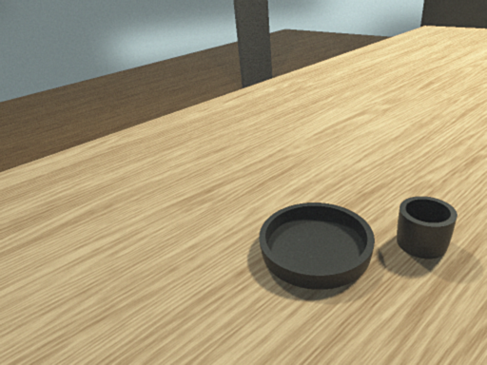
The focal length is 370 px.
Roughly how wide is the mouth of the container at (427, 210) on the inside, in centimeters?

2.9

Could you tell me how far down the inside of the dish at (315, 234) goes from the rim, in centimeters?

1.1

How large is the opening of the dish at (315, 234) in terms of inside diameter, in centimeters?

7.3

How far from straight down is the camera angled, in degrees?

59

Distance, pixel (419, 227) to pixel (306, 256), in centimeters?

7.9

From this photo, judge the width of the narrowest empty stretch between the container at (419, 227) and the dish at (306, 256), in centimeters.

1.8

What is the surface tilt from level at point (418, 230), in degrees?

90

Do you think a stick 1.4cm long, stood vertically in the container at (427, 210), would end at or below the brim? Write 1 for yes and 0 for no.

1

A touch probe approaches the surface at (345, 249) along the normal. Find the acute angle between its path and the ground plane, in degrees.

90

